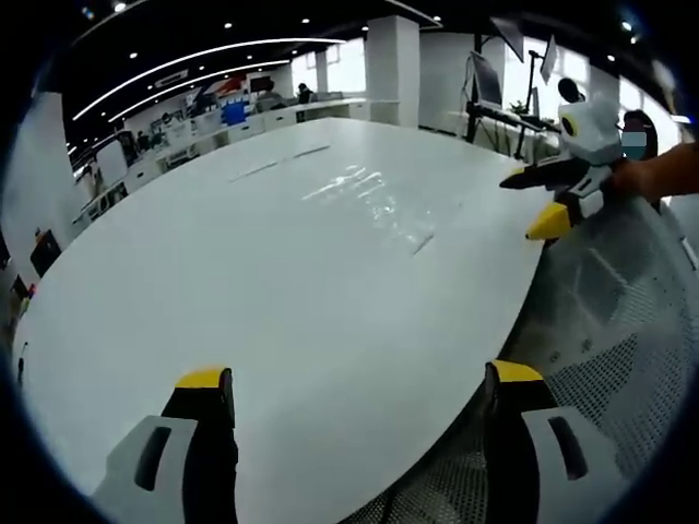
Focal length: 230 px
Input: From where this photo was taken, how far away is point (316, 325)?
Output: 19.3cm
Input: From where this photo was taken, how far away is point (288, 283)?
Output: 23.0cm
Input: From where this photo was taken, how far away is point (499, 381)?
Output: 7.5cm
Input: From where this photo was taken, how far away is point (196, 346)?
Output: 17.2cm
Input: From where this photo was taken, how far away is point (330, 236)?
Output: 28.5cm
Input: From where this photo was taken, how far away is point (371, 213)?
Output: 32.2cm
